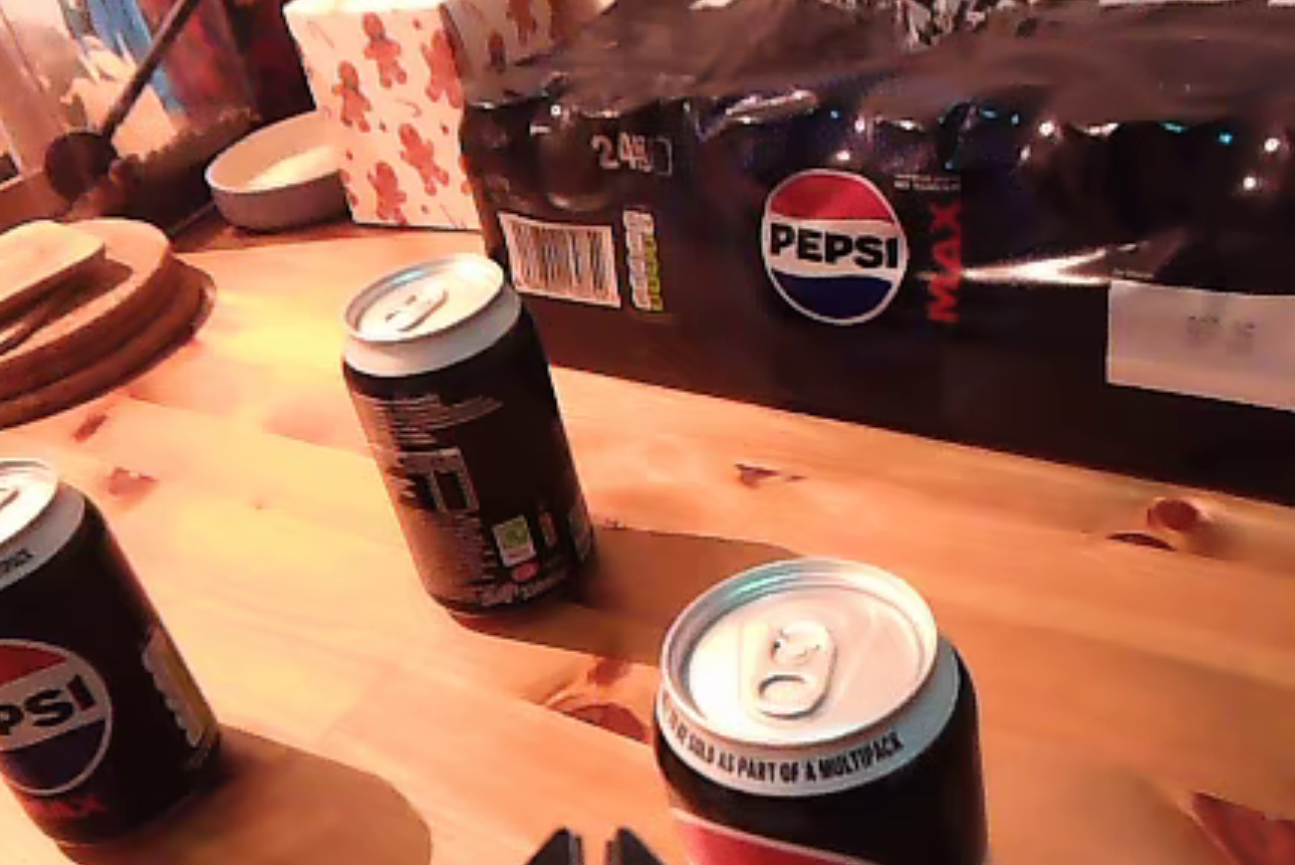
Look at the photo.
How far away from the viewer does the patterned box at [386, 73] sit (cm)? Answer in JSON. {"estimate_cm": 71.6}
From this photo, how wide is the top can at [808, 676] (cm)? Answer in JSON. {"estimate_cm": 5.7}
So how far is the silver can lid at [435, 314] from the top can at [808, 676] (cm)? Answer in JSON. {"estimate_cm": 21.0}
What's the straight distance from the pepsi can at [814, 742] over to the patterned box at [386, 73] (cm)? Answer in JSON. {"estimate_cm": 57.2}
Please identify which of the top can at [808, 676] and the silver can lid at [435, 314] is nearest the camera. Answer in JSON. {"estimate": "top can"}
